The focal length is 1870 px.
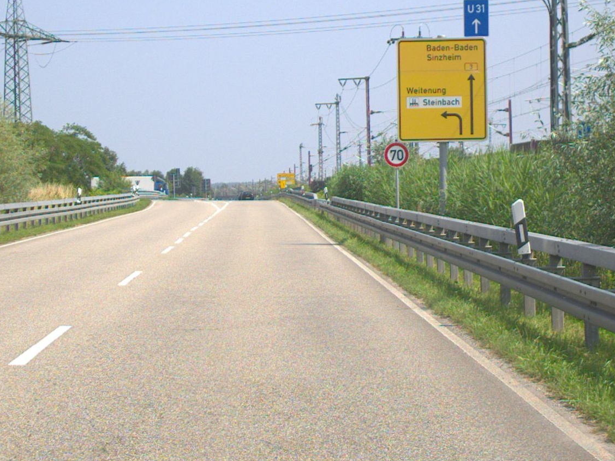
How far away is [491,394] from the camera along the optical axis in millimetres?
12887

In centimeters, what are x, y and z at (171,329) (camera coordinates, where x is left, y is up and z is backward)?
(132, -96, -1817)

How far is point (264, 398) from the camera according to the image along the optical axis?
1273 cm

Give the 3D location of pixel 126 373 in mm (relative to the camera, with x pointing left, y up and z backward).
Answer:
(1364, -1074, -14041)

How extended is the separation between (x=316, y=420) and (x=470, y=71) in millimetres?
32904

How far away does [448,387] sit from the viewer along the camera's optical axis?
13.3 meters

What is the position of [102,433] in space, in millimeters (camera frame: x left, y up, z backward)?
(1204, -1186, -10970)

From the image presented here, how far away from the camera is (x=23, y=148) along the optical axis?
65.4m

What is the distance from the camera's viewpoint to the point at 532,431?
11.2m

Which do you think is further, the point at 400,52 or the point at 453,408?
the point at 400,52

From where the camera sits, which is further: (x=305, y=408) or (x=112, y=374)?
(x=112, y=374)

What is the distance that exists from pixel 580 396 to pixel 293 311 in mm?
8128

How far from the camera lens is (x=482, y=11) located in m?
43.9

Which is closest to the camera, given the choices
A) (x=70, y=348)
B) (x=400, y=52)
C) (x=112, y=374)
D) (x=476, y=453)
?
(x=476, y=453)

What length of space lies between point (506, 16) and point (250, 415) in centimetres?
3313

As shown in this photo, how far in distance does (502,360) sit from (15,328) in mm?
5273

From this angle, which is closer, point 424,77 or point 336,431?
point 336,431

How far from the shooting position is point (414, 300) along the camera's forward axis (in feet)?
72.0

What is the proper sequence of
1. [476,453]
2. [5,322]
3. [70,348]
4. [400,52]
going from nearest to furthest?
[476,453], [70,348], [5,322], [400,52]

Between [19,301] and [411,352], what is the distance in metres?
6.94

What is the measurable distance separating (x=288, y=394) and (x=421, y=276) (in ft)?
44.4

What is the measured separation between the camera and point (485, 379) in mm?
13809

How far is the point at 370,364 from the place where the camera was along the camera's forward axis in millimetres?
14906
